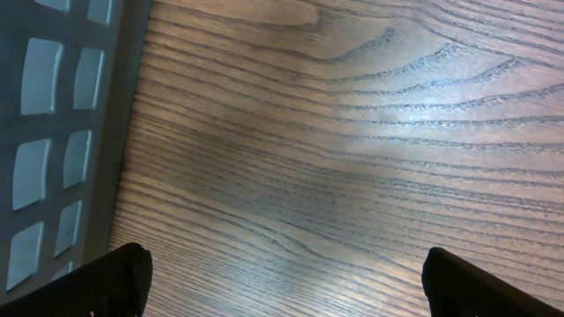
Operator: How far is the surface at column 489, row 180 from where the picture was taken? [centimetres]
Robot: I'd say 15.3 cm.
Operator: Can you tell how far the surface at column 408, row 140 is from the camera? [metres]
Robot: Roughly 0.155 m from the viewpoint.
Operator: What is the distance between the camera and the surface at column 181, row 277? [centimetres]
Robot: 19.6 cm.
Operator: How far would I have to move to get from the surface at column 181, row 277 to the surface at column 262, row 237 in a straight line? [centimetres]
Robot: Estimated: 6.7 cm.
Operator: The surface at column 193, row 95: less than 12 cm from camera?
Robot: No
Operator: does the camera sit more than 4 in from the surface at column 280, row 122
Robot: Yes
